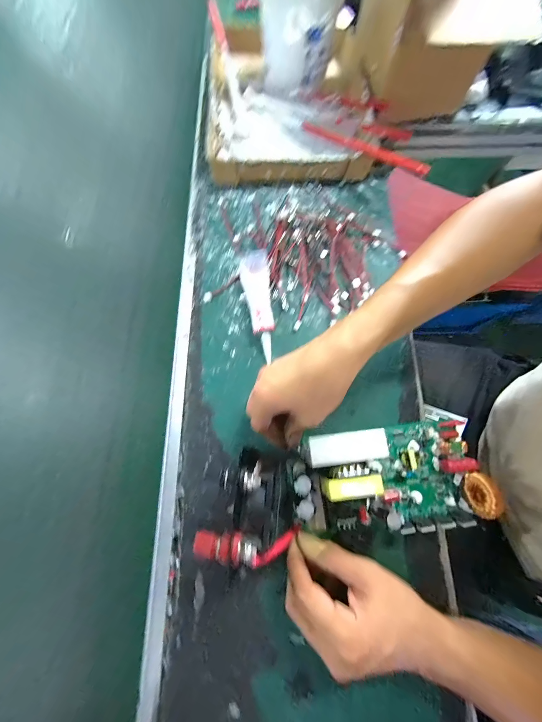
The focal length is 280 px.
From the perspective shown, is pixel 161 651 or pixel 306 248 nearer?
pixel 161 651

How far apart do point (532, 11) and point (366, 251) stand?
0.370 metres

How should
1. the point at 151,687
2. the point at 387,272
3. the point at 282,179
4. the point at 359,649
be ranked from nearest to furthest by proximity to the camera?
1. the point at 359,649
2. the point at 151,687
3. the point at 387,272
4. the point at 282,179

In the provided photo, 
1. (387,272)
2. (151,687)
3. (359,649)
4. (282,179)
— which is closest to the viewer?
(359,649)

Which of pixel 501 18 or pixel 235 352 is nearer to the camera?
pixel 235 352

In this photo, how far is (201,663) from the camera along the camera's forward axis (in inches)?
9.86

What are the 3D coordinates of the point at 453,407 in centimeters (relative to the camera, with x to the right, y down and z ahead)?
(32.0, 8.1, 48.7)

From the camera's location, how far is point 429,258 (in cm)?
24.2

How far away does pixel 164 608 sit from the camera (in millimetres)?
262

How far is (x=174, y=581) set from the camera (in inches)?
10.52

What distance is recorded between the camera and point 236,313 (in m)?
0.343

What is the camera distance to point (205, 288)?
1.175ft

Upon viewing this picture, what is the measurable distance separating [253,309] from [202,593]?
0.291 m

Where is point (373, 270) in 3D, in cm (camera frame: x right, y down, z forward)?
(13.4, -11.8, 36.1)

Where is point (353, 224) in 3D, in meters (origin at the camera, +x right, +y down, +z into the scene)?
(0.110, -0.182, 0.370)

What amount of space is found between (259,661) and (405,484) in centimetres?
20.9

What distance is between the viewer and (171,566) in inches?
10.71

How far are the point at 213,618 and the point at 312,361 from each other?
25.4 cm

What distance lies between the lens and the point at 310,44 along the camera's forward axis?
0.398m

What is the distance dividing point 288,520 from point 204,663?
0.141 metres

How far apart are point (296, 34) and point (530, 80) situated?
1.321 ft

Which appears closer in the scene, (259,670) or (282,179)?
(259,670)

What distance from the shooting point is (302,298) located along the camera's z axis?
1.140 feet
